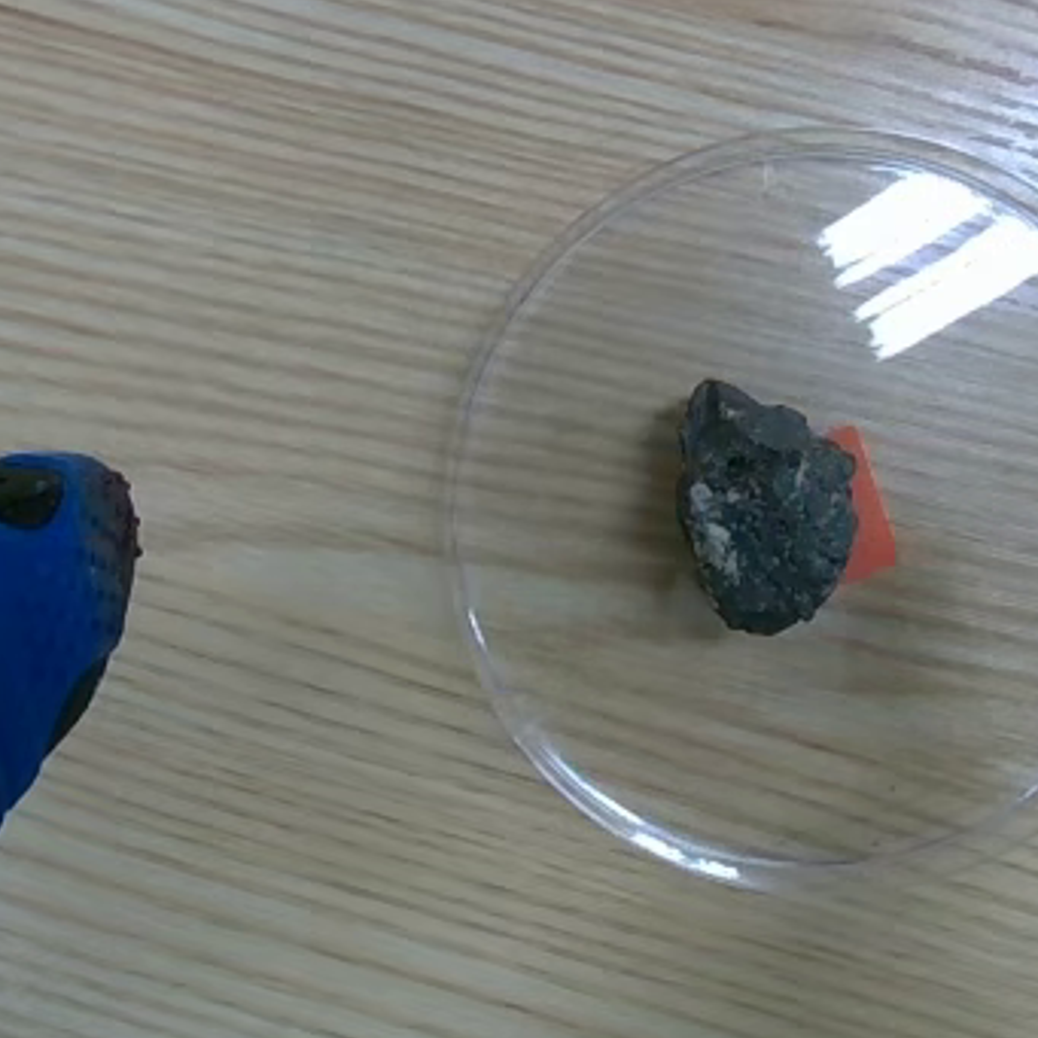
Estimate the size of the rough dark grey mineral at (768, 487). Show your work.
Physical span ≈ 2.8 cm
Opposite edges: (768, 406), (768, 634)
Apparent span = 634 - 406 = 228 px
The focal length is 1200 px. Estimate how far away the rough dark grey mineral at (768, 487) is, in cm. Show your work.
Distance from the camera = focal length · physical span / apparent span = 1200 · 2.8 / 228 = 14.7 cm
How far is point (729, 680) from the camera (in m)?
0.159
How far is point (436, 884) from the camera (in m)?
0.161
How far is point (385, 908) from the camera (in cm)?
16.1
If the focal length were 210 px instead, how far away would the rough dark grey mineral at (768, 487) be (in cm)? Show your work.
Distance from the camera = focal length · physical span / apparent span = 210 · 2.8 / 228 = 2.6 cm
